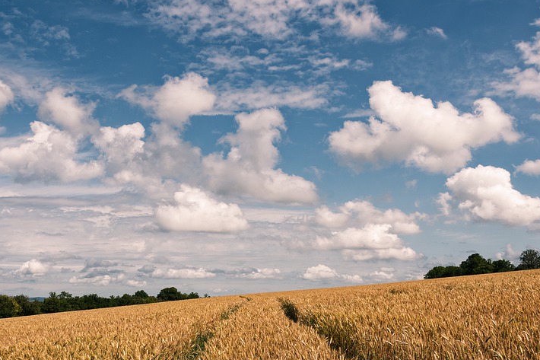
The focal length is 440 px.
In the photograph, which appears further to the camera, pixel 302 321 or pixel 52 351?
pixel 302 321

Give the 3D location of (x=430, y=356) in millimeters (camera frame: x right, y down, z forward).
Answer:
(1779, 1996, 4825)

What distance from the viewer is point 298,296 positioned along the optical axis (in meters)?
31.3

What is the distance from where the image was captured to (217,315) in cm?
1628

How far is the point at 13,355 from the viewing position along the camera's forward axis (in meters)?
7.45

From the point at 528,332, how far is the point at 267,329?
494 cm

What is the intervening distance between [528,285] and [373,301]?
15.5 ft

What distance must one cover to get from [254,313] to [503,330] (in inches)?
382

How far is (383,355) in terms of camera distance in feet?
19.0

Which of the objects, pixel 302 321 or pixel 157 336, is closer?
pixel 157 336

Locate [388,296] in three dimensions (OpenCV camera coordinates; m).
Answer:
(4.07, 4.15, 15.20)

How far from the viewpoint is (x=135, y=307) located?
1294 inches

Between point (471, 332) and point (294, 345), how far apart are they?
90.9 inches

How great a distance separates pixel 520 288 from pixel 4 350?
43.1ft

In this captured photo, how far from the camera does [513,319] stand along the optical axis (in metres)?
6.37

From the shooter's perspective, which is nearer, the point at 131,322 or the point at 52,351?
the point at 52,351

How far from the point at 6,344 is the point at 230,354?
676 cm

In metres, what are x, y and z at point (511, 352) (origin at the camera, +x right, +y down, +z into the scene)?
(2.36, 1.72, 4.31)

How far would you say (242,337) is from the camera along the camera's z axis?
7.65 meters

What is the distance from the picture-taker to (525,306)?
7.51m

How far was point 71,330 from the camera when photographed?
12.3 meters
